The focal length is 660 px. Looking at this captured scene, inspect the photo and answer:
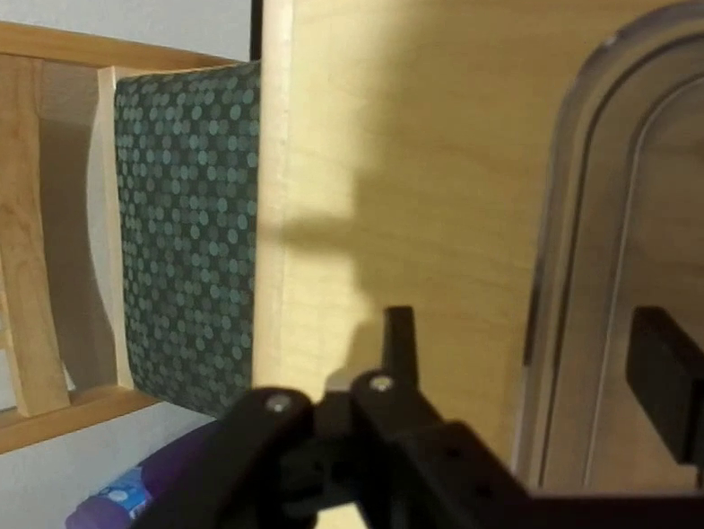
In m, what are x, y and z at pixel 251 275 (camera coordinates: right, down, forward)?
(-0.102, 0.011, 0.687)

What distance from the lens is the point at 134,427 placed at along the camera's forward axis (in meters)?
1.080

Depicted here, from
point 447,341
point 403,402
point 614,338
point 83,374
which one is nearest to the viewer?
point 403,402

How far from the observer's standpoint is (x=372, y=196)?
0.225 metres

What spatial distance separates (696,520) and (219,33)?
109.7 centimetres

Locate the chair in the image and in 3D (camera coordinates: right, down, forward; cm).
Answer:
(23,228), at (-37.9, -4.1, 80.2)

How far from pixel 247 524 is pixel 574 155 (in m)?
0.137

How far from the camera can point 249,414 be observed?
114 millimetres

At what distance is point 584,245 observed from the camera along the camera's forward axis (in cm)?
18.5

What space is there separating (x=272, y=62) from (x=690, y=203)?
151 mm

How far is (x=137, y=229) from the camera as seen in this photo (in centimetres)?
78.8

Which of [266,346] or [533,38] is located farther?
[266,346]

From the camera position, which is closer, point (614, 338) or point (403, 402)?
point (403, 402)

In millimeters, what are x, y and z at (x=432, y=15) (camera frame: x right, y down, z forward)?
(25, -77, 204)

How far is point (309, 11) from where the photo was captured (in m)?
0.230

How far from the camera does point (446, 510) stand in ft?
0.272

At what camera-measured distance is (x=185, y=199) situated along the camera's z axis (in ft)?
2.397

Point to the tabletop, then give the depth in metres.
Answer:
(448,120), 0.205 metres

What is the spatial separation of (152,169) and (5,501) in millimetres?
516
